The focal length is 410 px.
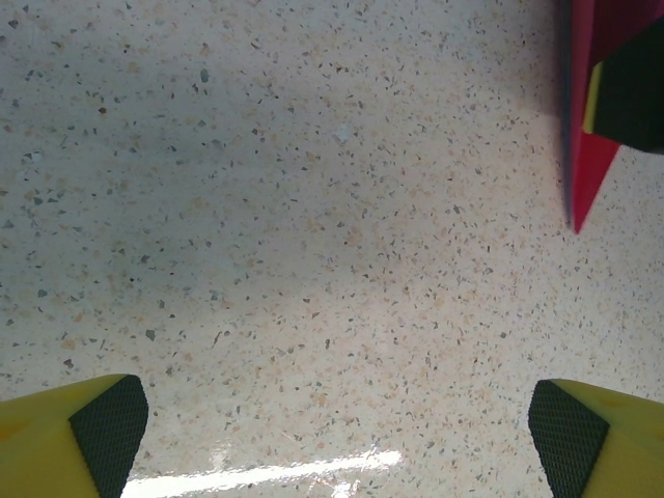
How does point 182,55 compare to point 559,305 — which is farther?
point 559,305

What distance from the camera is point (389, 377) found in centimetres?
19.2

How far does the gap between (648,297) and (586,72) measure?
0.159m

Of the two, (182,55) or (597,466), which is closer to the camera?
(597,466)

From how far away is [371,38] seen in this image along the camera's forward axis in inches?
7.73

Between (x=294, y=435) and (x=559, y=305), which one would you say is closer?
(x=294, y=435)

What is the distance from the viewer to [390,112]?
0.199 meters

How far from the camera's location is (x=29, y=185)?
5.51 inches

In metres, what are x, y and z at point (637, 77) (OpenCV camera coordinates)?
(0.137, -0.077, 0.179)

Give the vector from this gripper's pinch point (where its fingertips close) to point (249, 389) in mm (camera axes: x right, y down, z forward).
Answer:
(-35, 24, 74)

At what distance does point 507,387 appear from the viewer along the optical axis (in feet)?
0.723

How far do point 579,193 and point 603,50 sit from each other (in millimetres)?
84

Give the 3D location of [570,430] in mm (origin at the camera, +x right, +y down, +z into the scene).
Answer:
(46, 35, 77)

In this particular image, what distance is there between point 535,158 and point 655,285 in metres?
0.136

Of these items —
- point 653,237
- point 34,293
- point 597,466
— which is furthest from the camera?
point 653,237

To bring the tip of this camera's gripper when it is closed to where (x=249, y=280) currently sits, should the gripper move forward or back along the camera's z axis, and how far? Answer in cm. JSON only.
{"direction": "forward", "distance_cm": 7.5}

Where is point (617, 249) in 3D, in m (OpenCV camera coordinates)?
(0.188, 0.001, 0.262)

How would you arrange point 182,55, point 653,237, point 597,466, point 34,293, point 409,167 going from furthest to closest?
point 653,237, point 409,167, point 182,55, point 34,293, point 597,466

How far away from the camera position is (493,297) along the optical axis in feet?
0.719

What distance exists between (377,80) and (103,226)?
13.8 centimetres

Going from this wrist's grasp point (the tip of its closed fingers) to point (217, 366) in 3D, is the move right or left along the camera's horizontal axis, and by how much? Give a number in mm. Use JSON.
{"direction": "left", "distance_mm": 47}

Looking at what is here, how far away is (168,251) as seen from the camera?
157mm

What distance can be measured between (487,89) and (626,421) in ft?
0.653

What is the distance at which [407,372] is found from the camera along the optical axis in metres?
0.196

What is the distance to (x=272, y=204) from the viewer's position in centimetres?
17.4

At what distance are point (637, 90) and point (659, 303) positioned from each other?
0.172 meters

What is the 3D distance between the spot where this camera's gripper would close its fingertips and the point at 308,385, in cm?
8.8
